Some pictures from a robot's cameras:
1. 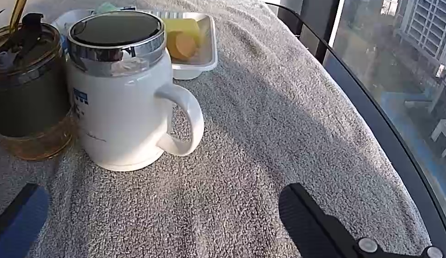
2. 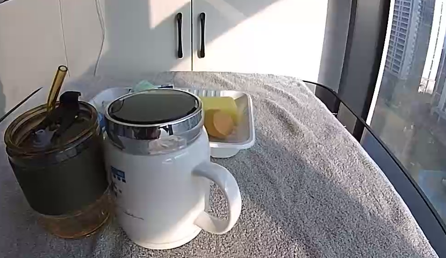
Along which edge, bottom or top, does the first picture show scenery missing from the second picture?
Bottom
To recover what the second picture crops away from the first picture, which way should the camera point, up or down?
Down
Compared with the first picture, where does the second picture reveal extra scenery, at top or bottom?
Top
